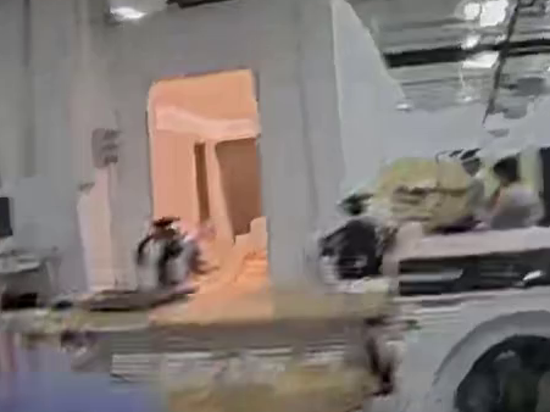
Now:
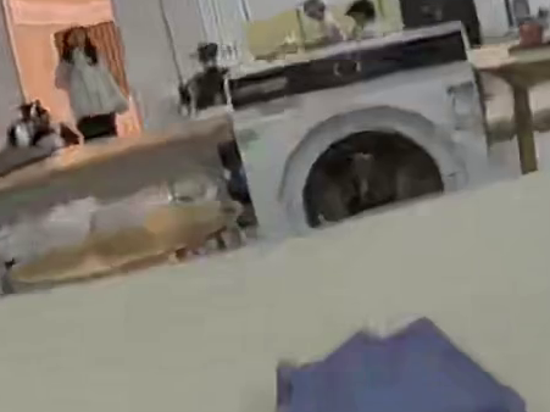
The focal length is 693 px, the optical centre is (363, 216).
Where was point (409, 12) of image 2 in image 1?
[548, 175]
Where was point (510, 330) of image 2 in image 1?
out of view
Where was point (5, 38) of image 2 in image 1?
[146, 144]
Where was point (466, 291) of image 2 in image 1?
out of view
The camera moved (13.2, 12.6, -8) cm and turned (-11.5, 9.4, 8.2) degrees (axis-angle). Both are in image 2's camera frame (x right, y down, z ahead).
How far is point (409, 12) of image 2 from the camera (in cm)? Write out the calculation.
In image 1: (548, 175)
Lens distortion: too large to triangulate
Estimated depth ~ 821.8 cm
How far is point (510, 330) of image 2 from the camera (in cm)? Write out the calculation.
In image 1: out of view, so can't triangulate
Estimated depth ~ 65.1 cm
